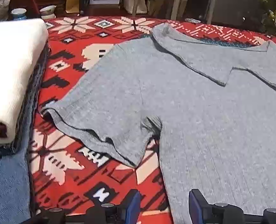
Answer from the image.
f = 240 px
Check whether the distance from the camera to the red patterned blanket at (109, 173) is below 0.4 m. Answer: yes
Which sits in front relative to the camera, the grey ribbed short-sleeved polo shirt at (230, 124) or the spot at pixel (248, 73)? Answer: Closer: the grey ribbed short-sleeved polo shirt at (230, 124)
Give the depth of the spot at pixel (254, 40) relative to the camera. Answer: The camera is 0.519 m from the spot at pixel (254, 40).
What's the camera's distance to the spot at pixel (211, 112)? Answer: Approximately 0.306 m.
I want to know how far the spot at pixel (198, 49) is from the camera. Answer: Looks like 0.407 m.
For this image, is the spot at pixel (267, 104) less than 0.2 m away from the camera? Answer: no
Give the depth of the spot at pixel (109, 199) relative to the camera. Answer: Somewhere near 0.214 m.
